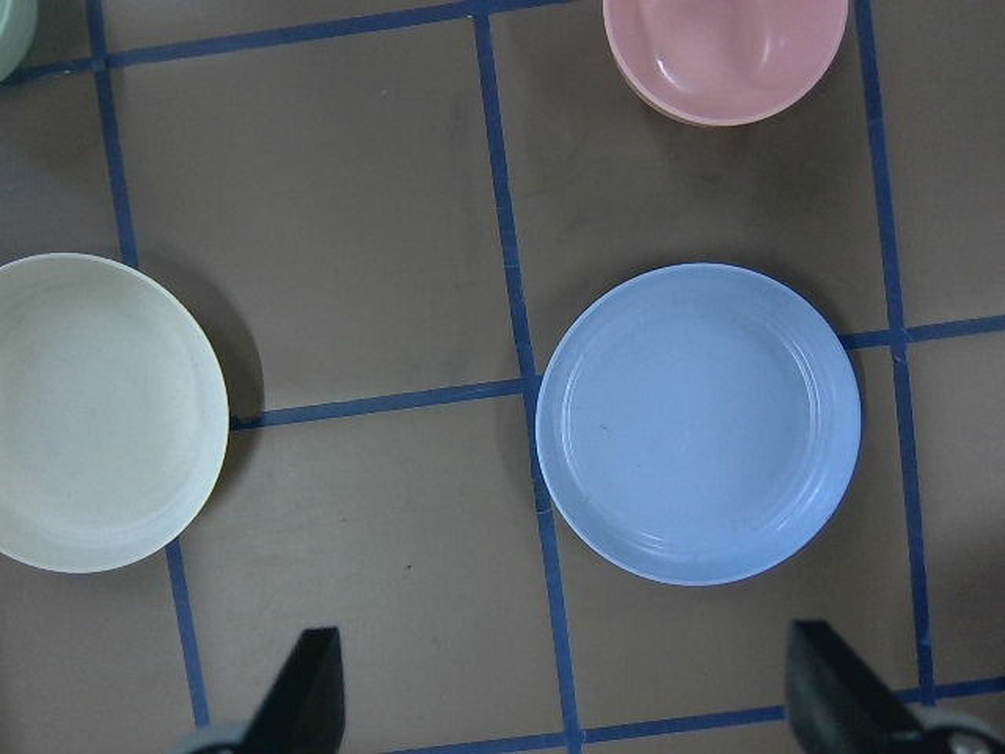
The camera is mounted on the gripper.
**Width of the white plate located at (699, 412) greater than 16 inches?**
no

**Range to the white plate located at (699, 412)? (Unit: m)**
approx. 0.47 meters

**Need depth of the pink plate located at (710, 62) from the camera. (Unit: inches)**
approx. 18 inches

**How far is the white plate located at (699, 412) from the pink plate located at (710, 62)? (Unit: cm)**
approx. 22 centimeters

